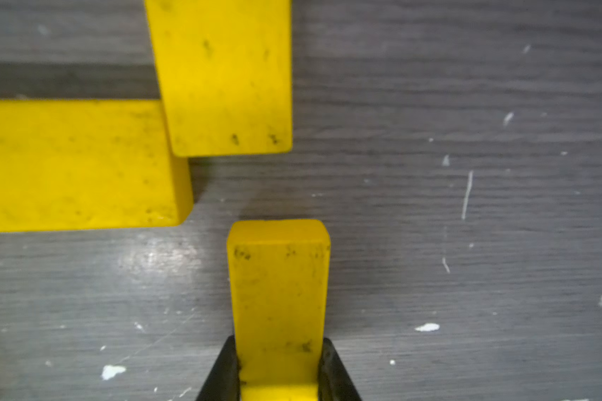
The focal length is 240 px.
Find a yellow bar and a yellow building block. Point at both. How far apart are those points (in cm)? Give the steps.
Yellow bar: pixel (279, 252), depth ≈ 6.7 cm
Yellow building block: pixel (65, 163), depth ≈ 5.5 cm
Difference in the image plane ≈ 5.3 cm
Depth difference = 6.7 − 5.5 = 1.2 cm
Straight-line distance = √(difference in the image plane² + depth difference²) = √(5.3² + 1.2²) = 5.4 cm
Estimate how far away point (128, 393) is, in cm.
10.2
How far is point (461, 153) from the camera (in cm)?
7.6
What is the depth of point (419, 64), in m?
0.065
